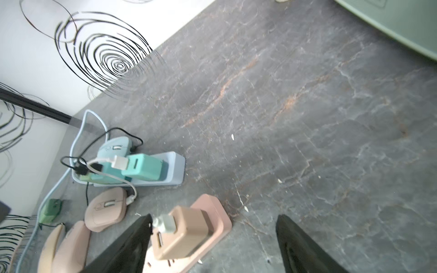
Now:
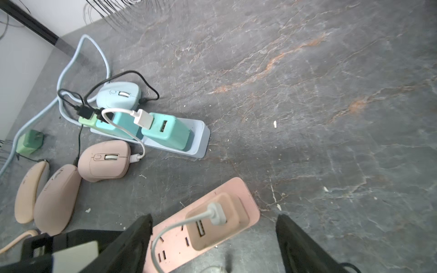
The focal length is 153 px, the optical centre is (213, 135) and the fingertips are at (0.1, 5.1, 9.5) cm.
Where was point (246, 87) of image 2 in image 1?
[207, 114]
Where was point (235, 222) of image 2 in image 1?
[183, 228]
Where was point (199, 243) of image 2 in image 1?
[159, 253]
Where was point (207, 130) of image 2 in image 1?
[180, 157]
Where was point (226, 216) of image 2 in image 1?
[176, 225]
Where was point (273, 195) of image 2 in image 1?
[240, 199]
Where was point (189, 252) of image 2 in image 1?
[172, 271]
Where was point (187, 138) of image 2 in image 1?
[160, 169]
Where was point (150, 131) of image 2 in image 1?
[126, 171]
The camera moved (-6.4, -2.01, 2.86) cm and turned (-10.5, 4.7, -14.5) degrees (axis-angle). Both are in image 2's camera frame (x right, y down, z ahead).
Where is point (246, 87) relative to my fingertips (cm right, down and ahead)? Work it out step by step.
In image 1: (207, 114)
Lens distortion: small
Corrected for the turn = (207, 114) rotated by (10.5, -4.7, 14.5) degrees = (203, 82)
Disparity in x = 203 − 246 = -43 px
Pixels from centre = 203 − 213 = -10 px
Depth = (focal length × move right − pixels from centre × move ahead) ÷ disparity = (153 × (-6.4) − (-10) × 2.86) ÷ (-43) = (-979.2 − (-28.6)) ÷ (-43) = -950.6 ÷ (-43) = 22.1 cm
Right of the camera ≈ 4.7 cm
Down from the camera ≈ -6.5 cm
From the fingertips = (right, down, depth) − fingertips = (4.7, -6.5, 22.1) − (0.1, 5.1, 9.5) = (4.6, -11.6, 12.6) cm
Is that point where the fingertips would close? no
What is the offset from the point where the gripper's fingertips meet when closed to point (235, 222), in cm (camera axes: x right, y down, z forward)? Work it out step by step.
In image 1: (183, 228)
Lens distortion: small
Corrected for the turn = (183, 228) rotated by (10.5, -4.7, 14.5) degrees = (155, 184)
Disparity in x = 155 − 235 = -80 px
Pixels from centre = 155 − 213 = -58 px
Depth = (focal length × move right − pixels from centre × move ahead) ÷ disparity = (153 × (-6.4) − (-58) × 2.86) ÷ (-80) = (-979.2 − (-165.88)) ÷ (-80) = -813.32 ÷ (-80) = 10.2 cm
Right of the camera ≈ 1.5 cm
Down from the camera ≈ 5.4 cm
From the fingertips = (right, down, depth) − fingertips = (1.5, 5.4, 10.2) − (0.1, 5.1, 9.5) = (1.4, 0.3, 0.7) cm
Is that point where the fingertips would close? yes
